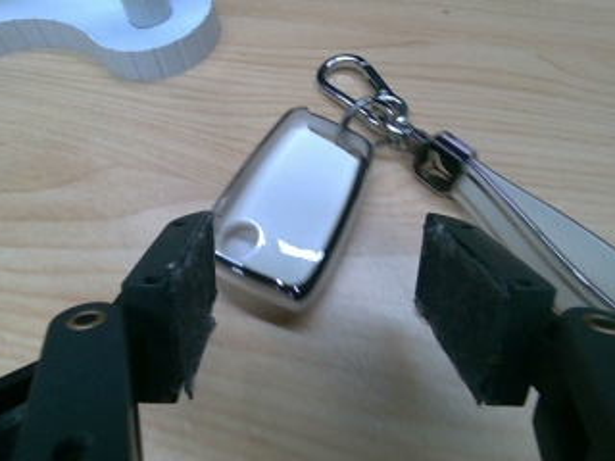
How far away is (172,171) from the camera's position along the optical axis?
15.6 cm

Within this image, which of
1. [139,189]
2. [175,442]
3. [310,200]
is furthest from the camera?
[139,189]

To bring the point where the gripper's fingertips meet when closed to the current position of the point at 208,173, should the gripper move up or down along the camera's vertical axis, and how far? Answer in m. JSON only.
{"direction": "up", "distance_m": 0.028}

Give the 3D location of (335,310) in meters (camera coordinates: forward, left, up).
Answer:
(0.129, -0.008, -0.024)

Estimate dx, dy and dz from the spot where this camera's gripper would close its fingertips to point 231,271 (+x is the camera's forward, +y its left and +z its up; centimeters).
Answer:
(1.0, 2.5, -0.6)

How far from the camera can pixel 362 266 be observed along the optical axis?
135 millimetres

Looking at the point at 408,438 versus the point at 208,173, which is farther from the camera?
the point at 208,173

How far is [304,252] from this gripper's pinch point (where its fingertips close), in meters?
0.011

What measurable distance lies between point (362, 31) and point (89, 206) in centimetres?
14.0

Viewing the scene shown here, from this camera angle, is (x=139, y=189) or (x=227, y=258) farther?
(x=139, y=189)

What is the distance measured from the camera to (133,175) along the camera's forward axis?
0.512ft

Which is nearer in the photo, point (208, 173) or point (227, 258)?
point (227, 258)

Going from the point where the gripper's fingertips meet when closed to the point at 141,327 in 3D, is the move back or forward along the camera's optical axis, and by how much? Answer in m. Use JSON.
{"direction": "back", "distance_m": 0.043}

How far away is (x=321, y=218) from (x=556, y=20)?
151 millimetres

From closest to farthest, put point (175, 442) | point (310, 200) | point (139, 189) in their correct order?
point (175, 442)
point (310, 200)
point (139, 189)

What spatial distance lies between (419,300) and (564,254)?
39mm

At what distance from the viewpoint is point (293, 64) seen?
18.2cm

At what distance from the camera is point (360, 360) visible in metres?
0.121

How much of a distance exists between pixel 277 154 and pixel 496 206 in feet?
0.231

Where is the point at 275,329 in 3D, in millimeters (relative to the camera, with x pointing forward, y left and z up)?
(126, 10, -30)

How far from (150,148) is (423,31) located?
130mm

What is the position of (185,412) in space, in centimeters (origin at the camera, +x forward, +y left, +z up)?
(11.5, 3.4, -5.1)

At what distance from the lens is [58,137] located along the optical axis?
167 mm

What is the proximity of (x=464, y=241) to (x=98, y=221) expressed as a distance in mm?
122

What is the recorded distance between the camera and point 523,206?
0.406 feet

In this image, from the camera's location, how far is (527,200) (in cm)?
12.5

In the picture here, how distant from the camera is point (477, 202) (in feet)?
0.438
